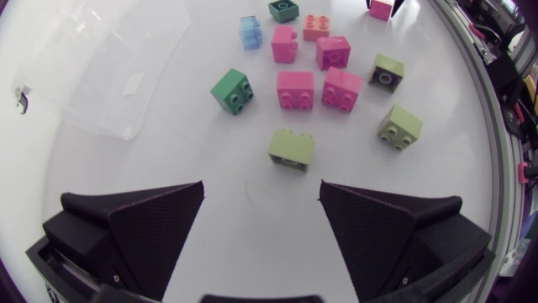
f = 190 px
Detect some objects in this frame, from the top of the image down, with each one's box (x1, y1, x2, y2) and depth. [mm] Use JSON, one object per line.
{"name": "pink toy block", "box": [369, 0, 392, 21], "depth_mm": 196}
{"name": "dark green toy block", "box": [268, 0, 299, 23], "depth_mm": 212}
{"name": "pink toy block", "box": [303, 14, 330, 41], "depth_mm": 192}
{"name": "clear blue toy block", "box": [239, 16, 262, 50], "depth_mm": 199}
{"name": "pink toy block", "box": [272, 25, 298, 63], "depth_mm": 177}
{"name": "pink toy block", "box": [316, 36, 351, 70], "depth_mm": 165}
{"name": "light green toy block", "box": [369, 54, 404, 93], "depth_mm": 149}
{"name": "pink toy block", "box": [322, 66, 362, 112], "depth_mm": 145}
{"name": "light green toy block", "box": [211, 68, 254, 115], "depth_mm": 165}
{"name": "pink toy block", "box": [277, 72, 314, 109], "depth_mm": 152}
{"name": "light green toy block", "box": [377, 104, 422, 151], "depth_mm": 124}
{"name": "light green toy block", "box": [268, 129, 314, 173], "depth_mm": 134}

